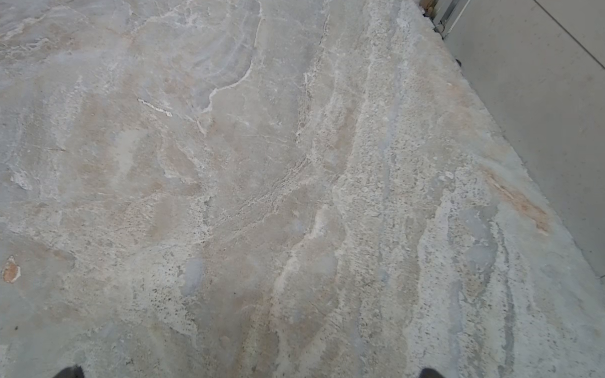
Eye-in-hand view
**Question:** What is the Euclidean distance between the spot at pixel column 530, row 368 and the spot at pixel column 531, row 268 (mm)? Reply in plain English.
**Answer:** The straight-line distance between the spot at pixel column 530, row 368 and the spot at pixel column 531, row 268 is 61 millimetres.

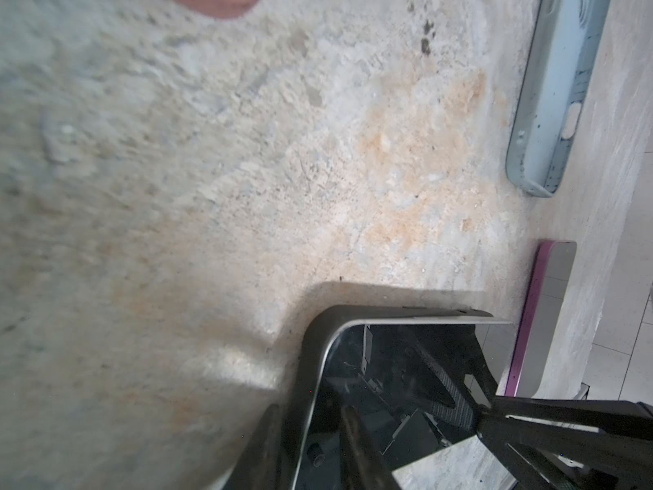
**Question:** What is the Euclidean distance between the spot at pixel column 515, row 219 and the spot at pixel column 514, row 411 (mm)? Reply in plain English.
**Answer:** The straight-line distance between the spot at pixel column 515, row 219 and the spot at pixel column 514, row 411 is 117 millimetres.

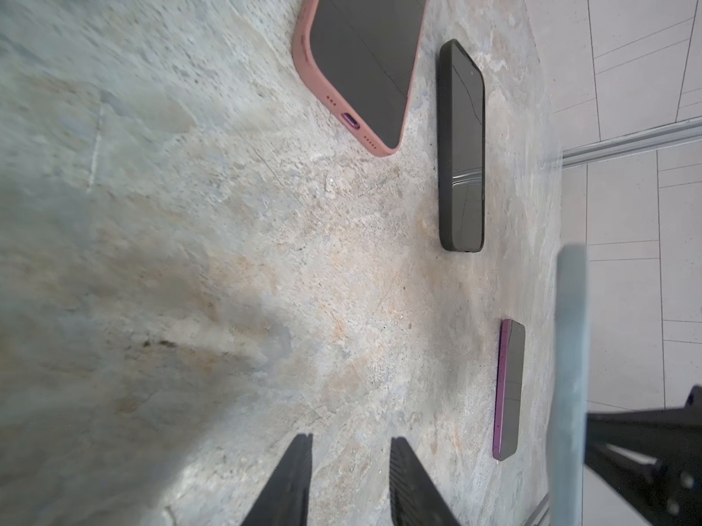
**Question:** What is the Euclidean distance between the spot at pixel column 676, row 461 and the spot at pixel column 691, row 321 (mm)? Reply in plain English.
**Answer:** The straight-line distance between the spot at pixel column 676, row 461 and the spot at pixel column 691, row 321 is 625 millimetres.

